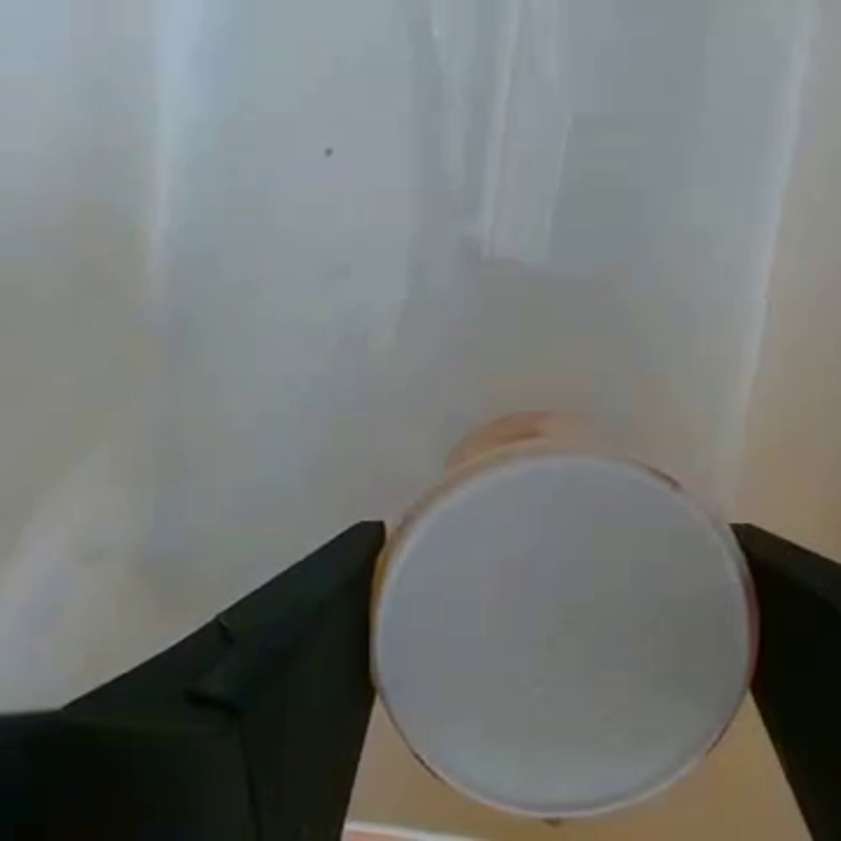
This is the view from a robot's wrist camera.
camera-to-white cap distance (centimeters): 8.4
